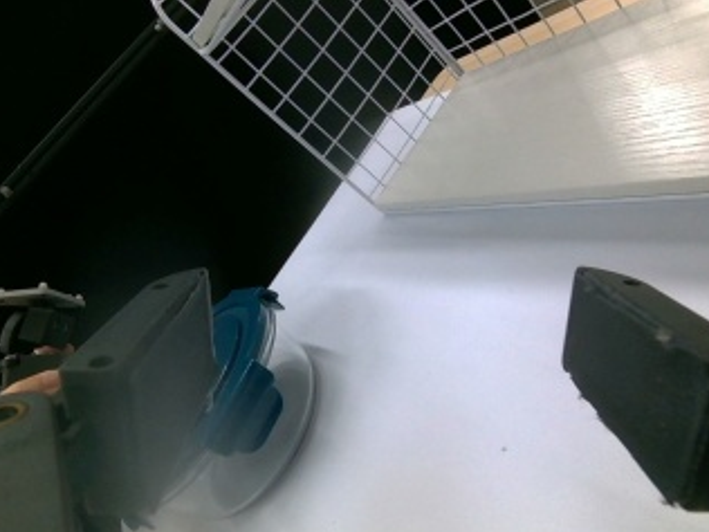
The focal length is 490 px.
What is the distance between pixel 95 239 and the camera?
1105 millimetres

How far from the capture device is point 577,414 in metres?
0.18

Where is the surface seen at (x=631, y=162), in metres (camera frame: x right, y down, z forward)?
(0.125, -0.047, 0.221)

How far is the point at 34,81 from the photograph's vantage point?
1059 mm

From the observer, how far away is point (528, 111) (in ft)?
1.03

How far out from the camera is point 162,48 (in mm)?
1180

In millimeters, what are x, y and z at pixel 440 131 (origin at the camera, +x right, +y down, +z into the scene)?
(70, -109, 397)

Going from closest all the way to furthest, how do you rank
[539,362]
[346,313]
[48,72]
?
[539,362] → [346,313] → [48,72]

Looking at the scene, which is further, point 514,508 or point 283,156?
point 283,156

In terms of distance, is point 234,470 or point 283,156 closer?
point 234,470

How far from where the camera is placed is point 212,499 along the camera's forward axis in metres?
0.33

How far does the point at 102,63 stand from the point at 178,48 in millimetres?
182

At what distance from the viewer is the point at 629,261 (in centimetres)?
20.3

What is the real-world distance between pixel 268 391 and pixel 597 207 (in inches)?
8.55

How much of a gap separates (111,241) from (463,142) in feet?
3.29

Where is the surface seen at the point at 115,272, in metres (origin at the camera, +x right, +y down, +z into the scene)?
(-0.558, 0.016, 1.127)

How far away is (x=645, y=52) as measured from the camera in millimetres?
261

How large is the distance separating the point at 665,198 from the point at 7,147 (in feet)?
4.00

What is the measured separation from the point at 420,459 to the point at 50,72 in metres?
1.23

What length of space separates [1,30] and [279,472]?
3.977 feet

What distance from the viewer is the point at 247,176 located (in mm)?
1276

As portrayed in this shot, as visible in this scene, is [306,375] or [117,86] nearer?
[306,375]

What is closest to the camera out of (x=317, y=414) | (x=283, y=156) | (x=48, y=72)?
(x=317, y=414)
